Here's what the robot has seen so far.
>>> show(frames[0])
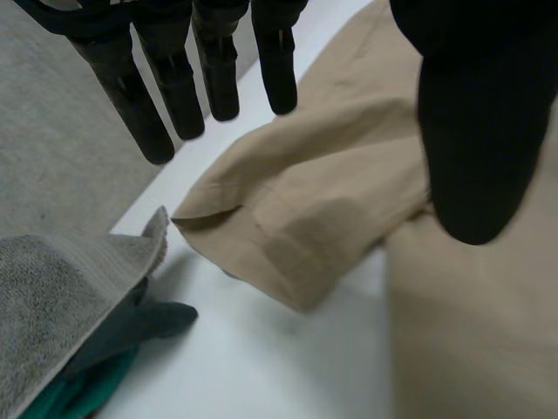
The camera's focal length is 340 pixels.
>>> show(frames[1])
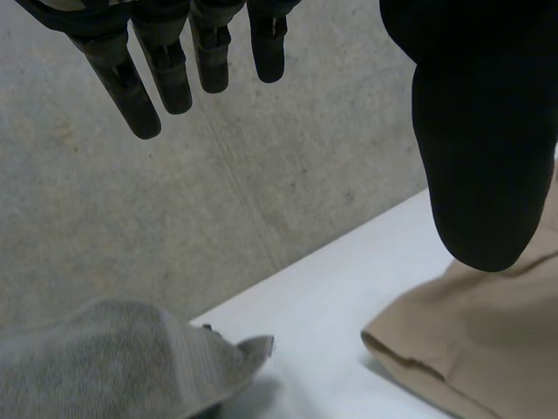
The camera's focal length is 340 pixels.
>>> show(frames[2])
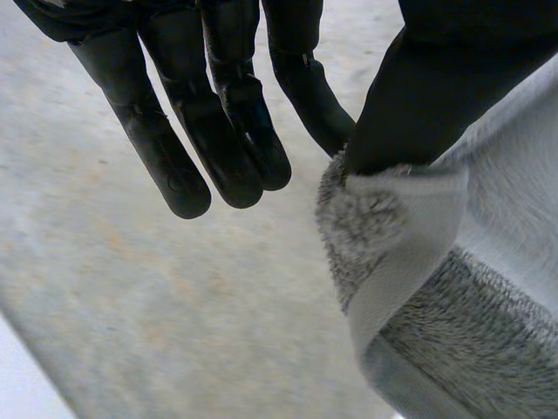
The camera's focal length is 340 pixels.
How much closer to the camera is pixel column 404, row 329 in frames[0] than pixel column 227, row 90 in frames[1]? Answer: 19.1 inches
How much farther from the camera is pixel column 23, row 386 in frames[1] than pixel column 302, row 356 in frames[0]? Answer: 2.0 inches
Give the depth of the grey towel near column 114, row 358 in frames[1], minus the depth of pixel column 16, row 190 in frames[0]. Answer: -10.2 inches
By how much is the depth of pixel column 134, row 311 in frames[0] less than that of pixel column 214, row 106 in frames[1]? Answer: 16.0 inches
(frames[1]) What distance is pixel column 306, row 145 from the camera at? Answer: 29.0 inches
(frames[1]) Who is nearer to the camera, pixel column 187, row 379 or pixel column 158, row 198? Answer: pixel column 187, row 379
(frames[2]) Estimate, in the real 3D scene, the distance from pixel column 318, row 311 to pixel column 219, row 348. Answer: 7.9 inches
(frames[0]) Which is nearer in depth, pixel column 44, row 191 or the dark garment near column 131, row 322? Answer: the dark garment near column 131, row 322
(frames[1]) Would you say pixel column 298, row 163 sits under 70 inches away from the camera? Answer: yes
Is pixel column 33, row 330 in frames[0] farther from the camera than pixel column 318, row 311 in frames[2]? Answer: no
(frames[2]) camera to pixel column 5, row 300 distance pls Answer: 23.9 inches
